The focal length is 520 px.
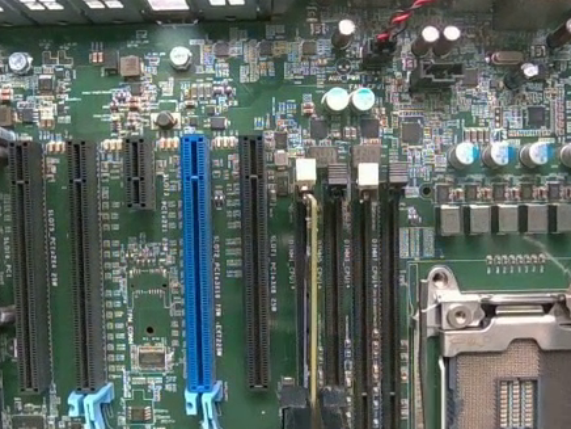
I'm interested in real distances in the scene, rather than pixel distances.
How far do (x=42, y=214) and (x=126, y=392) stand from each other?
7.3 centimetres

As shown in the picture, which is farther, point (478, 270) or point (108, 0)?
point (478, 270)

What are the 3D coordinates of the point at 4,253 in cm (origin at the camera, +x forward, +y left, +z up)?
(18.9, 10.5, -1.5)

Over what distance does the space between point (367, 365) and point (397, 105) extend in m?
0.10

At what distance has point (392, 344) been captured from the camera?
0.19 metres

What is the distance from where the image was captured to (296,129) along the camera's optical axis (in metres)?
0.19

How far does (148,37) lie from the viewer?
0.19 metres

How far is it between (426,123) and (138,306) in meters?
0.13

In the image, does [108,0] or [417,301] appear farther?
[417,301]

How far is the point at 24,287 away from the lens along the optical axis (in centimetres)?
18.3

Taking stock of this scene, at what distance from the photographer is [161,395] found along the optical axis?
7.50 inches

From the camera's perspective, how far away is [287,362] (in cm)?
19.1

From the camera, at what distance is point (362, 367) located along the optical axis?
0.19m

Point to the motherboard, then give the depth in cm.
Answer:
(148,102), 18.9 cm

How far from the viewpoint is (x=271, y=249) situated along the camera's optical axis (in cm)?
19.0

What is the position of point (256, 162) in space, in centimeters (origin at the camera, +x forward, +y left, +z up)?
(18.3, 1.0, 1.8)

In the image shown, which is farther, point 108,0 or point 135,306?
point 135,306

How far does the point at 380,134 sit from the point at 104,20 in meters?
0.11

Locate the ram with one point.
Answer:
(313, 301)
